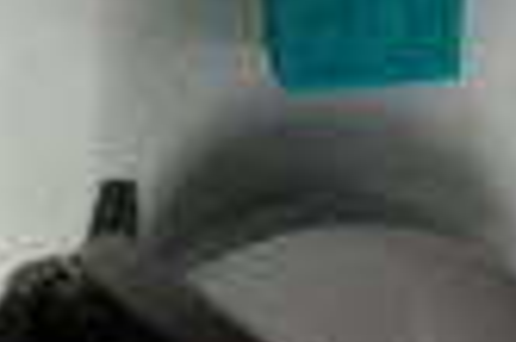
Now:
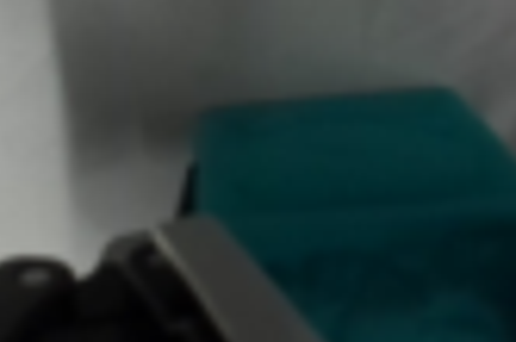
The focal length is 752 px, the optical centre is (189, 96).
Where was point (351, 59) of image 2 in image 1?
out of view
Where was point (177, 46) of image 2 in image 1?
out of view
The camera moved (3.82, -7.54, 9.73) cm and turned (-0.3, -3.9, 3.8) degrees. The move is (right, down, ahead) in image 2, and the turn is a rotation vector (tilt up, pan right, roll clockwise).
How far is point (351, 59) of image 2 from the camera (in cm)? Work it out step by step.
In image 1: out of view, so can't triangulate
Depth by eye ≈ 15.2 cm
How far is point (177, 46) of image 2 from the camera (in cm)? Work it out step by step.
In image 1: out of view, so can't triangulate
Depth by eye ≈ 15.3 cm
